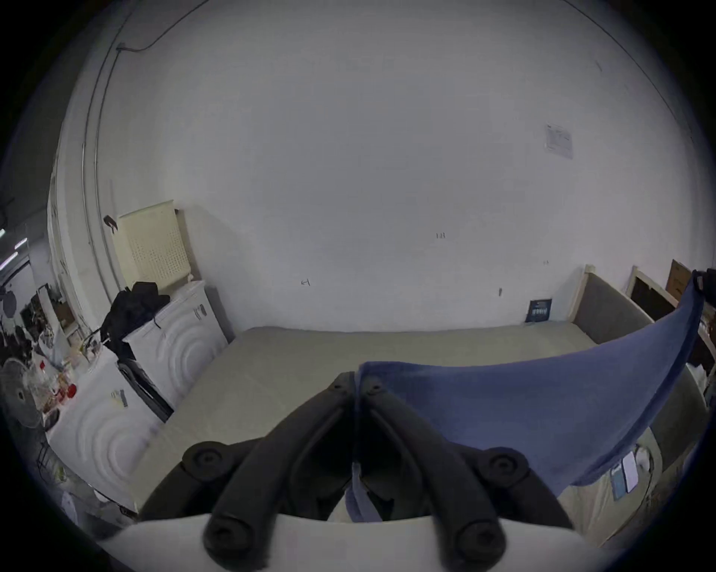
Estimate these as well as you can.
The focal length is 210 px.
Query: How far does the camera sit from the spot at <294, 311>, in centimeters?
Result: 111.0 cm.
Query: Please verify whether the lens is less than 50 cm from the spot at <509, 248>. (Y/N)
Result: N.
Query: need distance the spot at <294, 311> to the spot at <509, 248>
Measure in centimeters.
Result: 113.8 cm.
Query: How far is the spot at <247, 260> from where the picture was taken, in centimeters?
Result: 101.8 cm.
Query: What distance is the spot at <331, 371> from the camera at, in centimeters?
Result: 82.0 cm.
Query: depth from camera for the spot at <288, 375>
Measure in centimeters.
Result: 80.6 cm.
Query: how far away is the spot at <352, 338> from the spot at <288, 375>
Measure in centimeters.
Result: 36.0 cm.
